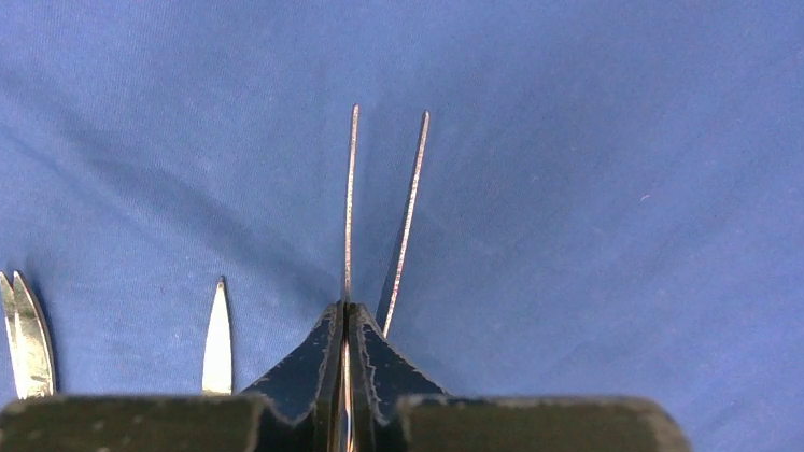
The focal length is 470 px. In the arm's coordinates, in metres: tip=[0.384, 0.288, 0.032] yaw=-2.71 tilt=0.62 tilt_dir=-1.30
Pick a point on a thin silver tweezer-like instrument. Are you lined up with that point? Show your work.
Thin silver tweezer-like instrument: pixel (25, 322)
Spot straight below the gripper: (341, 297)
Offset right in the picture ≈ -0.106 m
Offset up in the picture ≈ -0.005 m
Picture right, in the arm's axes = (cos(yaw), sin(yaw)) = (cos(-2.71), sin(-2.71)) = (-0.908, -0.418)
Picture up, in the arm's axes = (-sin(yaw), cos(yaw)) = (0.418, -0.908)
Move = offset right × picture right + offset up × picture up = -0.106 × (-0.908, -0.418) + (-0.005) × (0.418, -0.908) = (0.094, 0.049) m
Target = tip + move = (0.384, 0.288) + (0.094, 0.049) = (0.478, 0.337) m
Length of the move = √(0.094² + 0.049²) = 0.106 m
Lined up (within 0.02 m)? 0.106 ≥ 0.02, so no
